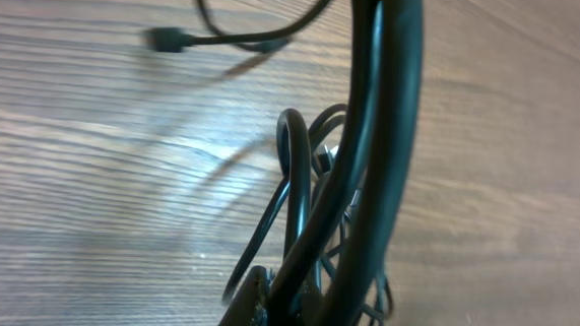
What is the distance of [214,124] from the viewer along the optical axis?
0.26 m

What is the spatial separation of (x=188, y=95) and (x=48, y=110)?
90 millimetres

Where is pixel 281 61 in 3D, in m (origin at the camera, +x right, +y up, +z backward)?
(-0.007, 0.087, -0.285)

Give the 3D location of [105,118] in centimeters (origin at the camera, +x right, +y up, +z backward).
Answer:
(-12.7, 3.1, -22.5)

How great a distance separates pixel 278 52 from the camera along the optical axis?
0.28 metres

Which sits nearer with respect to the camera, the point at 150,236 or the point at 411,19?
the point at 411,19

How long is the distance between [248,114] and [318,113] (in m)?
0.07

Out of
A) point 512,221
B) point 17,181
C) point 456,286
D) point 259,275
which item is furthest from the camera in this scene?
point 512,221

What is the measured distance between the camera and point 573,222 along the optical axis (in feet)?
1.42

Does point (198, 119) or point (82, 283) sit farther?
point (198, 119)

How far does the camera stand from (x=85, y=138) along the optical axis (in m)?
0.22

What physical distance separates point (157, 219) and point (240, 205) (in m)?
0.06

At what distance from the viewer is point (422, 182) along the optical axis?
335mm

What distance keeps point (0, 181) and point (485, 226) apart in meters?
0.43

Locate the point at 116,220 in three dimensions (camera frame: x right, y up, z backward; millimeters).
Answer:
(-118, -39, -221)

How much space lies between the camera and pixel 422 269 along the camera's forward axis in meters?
0.32

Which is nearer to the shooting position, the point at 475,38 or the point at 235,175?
the point at 235,175

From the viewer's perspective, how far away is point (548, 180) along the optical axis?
42.1cm

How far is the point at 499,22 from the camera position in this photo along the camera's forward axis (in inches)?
16.28

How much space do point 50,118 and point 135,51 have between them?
73 mm

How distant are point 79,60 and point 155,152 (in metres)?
0.08

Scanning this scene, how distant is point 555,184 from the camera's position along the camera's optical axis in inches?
16.78

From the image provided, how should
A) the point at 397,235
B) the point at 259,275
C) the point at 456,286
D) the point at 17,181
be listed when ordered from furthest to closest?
the point at 456,286 > the point at 397,235 > the point at 17,181 > the point at 259,275
